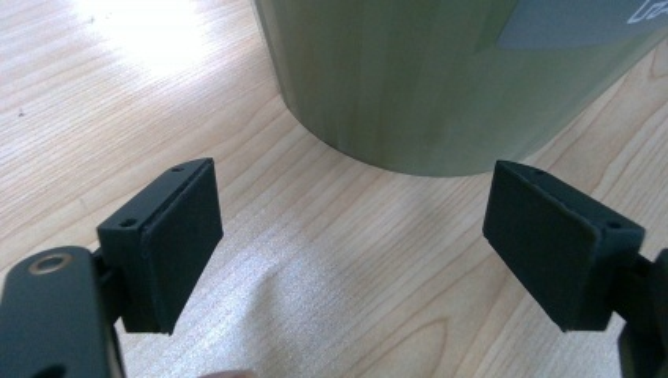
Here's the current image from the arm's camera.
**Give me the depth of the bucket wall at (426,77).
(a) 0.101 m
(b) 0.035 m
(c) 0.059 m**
(a) 0.101 m

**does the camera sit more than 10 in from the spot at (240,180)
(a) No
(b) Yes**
(a) No

